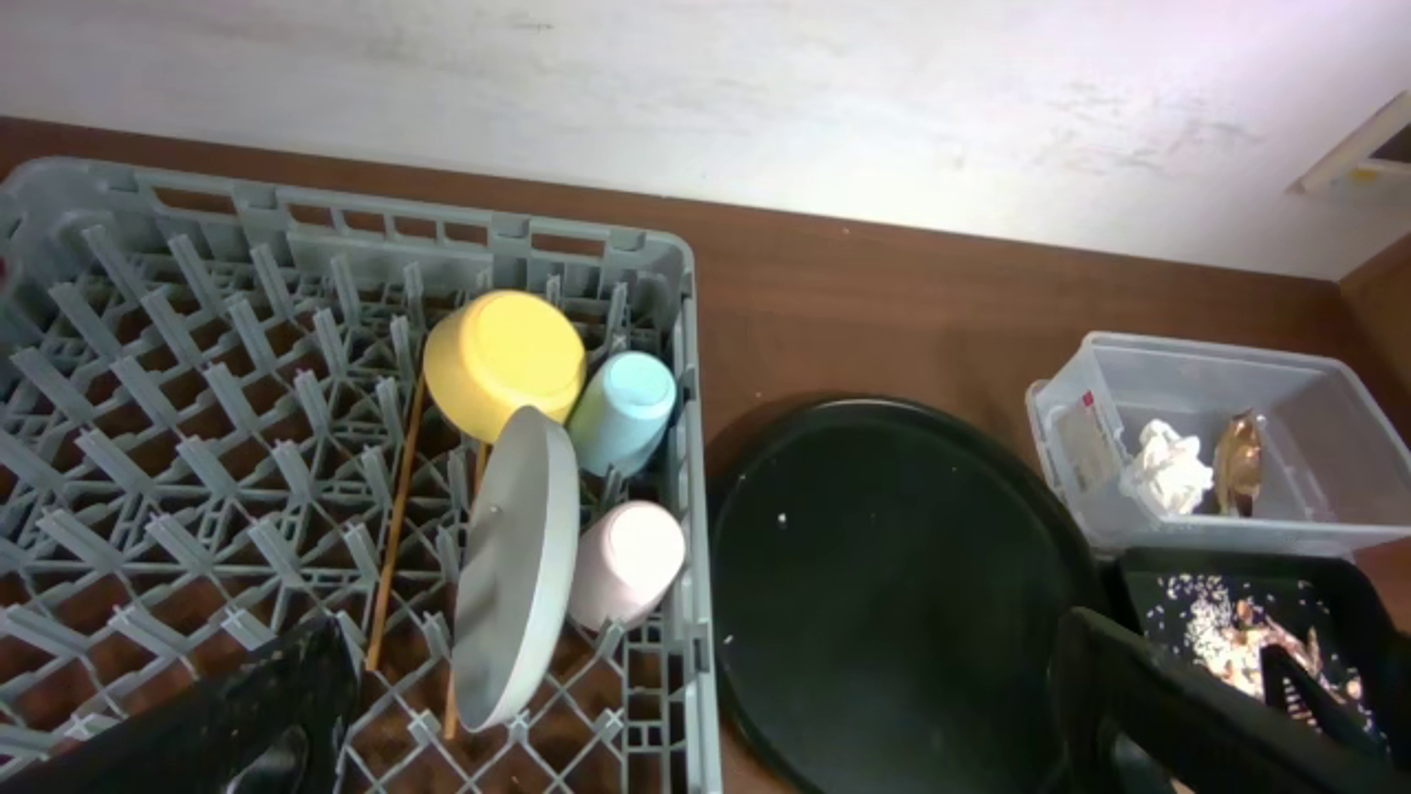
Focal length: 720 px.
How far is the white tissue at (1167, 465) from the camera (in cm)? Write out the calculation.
Real size ≈ 7.4 cm
Edge pixels: (1143, 449), (1205, 491)
Apparent size = sqrt((1205 - 1143)^2 + (491 - 449)^2) = 75 px
Distance = focal length * real size / apparent size = 720 * 7.4 / 75 = 71.0 cm
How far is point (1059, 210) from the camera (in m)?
0.839
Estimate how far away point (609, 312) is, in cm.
65.5
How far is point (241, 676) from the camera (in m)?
0.075
